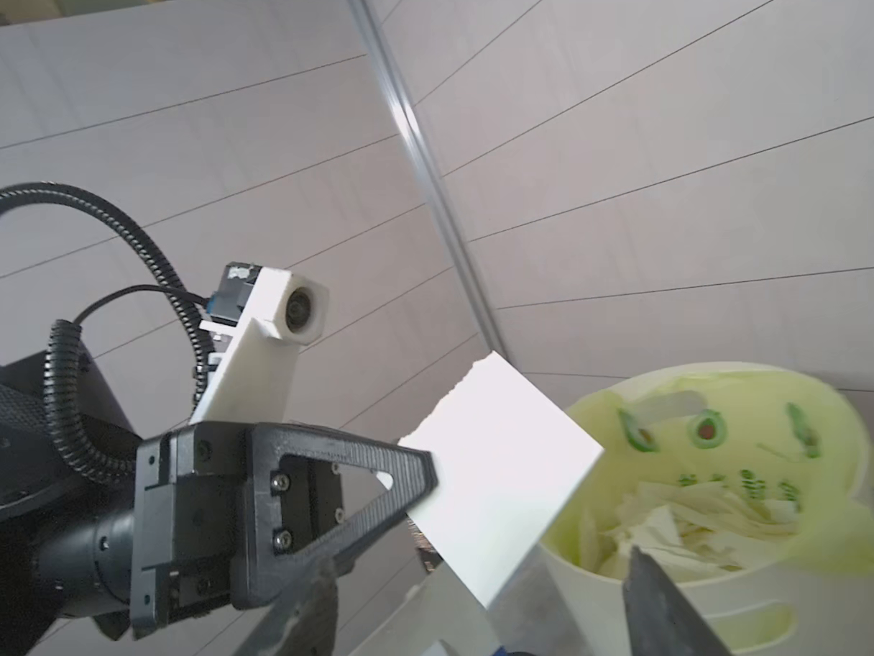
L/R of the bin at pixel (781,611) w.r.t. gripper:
right
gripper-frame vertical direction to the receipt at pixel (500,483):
down
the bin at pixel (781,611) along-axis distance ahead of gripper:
11.4 cm
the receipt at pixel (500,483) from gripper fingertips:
10.4 cm
